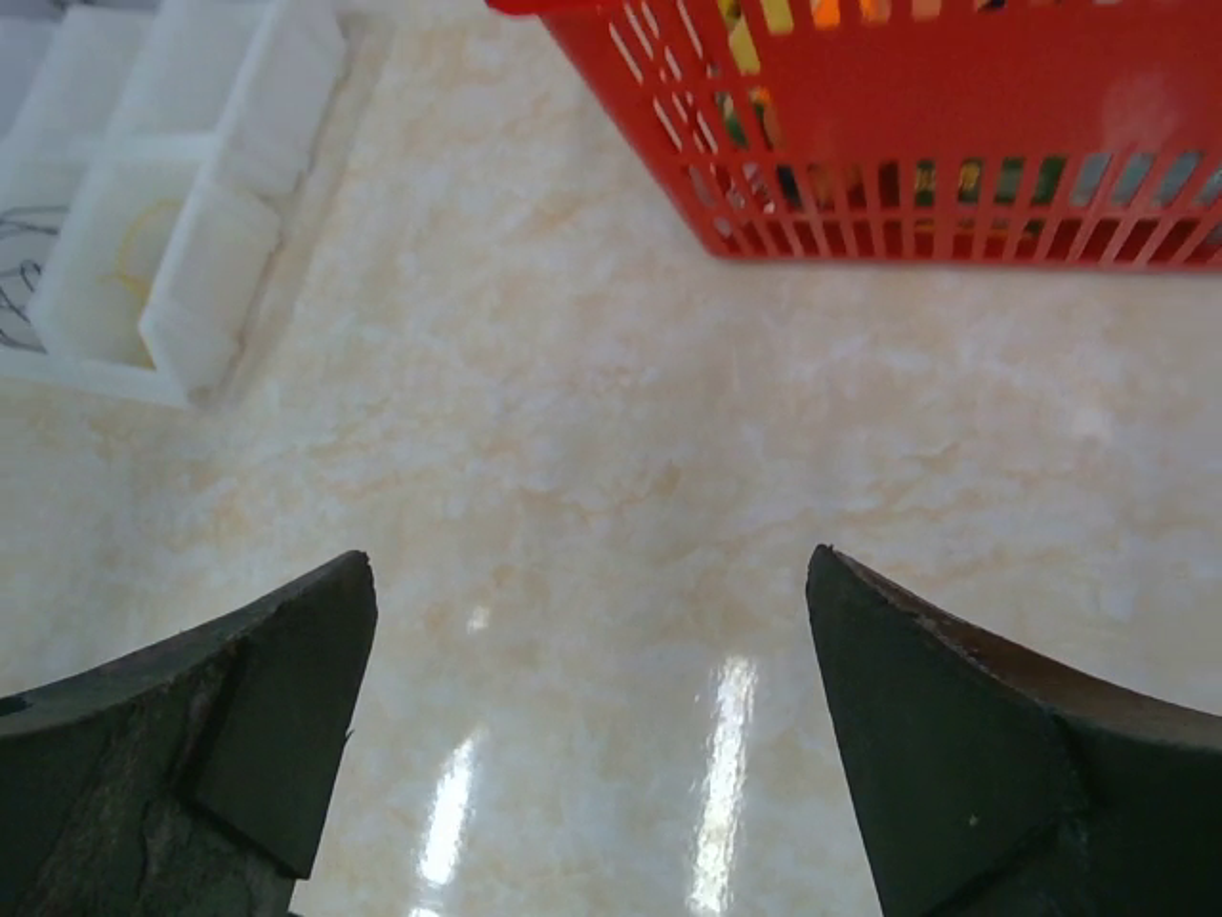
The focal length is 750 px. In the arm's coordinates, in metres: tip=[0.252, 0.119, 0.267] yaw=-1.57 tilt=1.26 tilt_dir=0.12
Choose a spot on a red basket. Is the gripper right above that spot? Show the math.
Red basket: pixel (955, 213)
Going straight down, the gripper lands at: (767, 676)
Offset right in the picture ≈ 0.110 m
Offset up in the picture ≈ 0.196 m
Picture right, in the arm's axes = (cos(yaw), sin(yaw)) = (cos(-1.57), sin(-1.57)) = (0.001, -1.000)
Picture up, in the arm's axes = (-sin(yaw), cos(yaw)) = (1.000, 0.001)
Move = offset right × picture right + offset up × picture up = 0.110 × (0.001, -1.000) + 0.196 × (1.000, 0.001) = (0.196, -0.110) m
Target = tip + move = (0.252, 0.119) + (0.196, -0.110) = (0.448, 0.009) m
Length of the move = √(0.196² + (-0.110)²) = 0.225 m
Lined up (within 0.02 m)? 0.225 ≥ 0.02, so no
